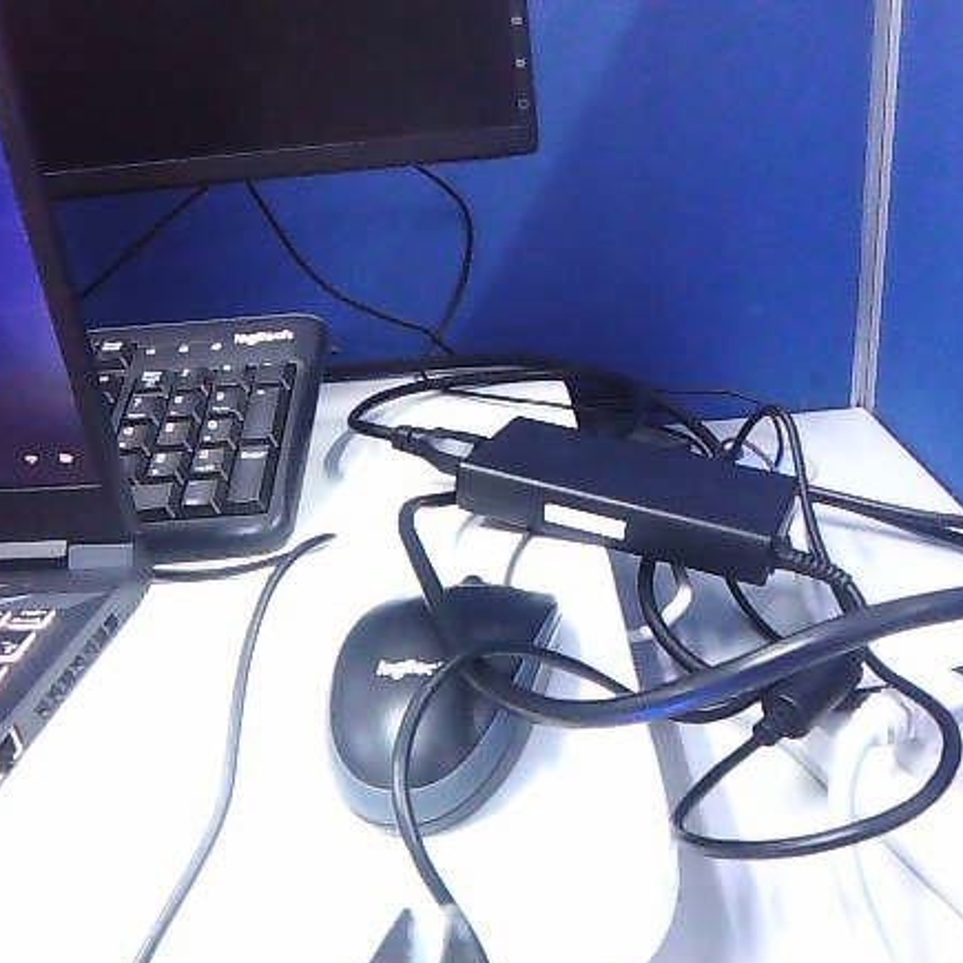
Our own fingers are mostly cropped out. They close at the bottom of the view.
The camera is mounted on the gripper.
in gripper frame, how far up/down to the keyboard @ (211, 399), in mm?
111 millimeters down.
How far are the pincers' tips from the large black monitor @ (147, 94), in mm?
438 millimeters.
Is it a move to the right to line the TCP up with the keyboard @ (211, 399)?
No.
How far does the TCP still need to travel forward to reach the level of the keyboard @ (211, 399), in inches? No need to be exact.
14 inches.
